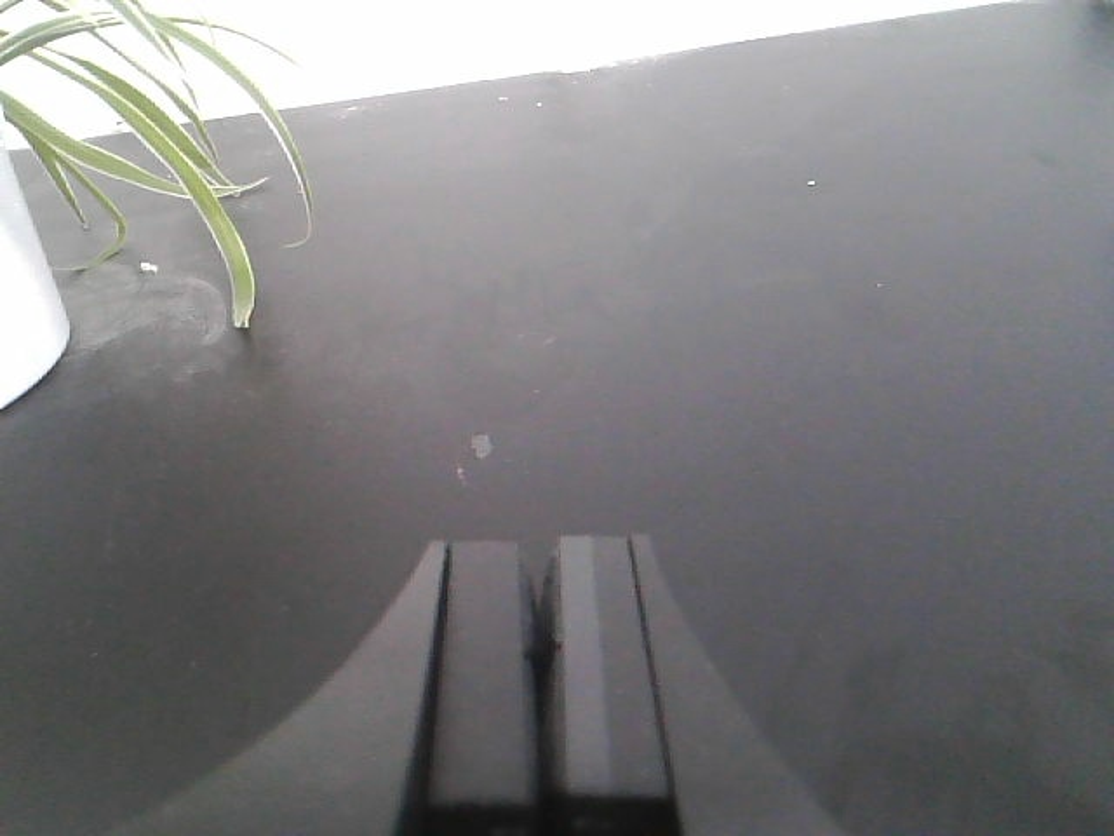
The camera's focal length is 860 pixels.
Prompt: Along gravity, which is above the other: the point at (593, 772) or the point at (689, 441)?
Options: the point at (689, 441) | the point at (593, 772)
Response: the point at (593, 772)

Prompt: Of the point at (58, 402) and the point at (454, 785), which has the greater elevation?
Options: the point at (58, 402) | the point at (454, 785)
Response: the point at (454, 785)

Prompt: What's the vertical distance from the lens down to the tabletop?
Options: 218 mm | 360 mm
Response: 218 mm

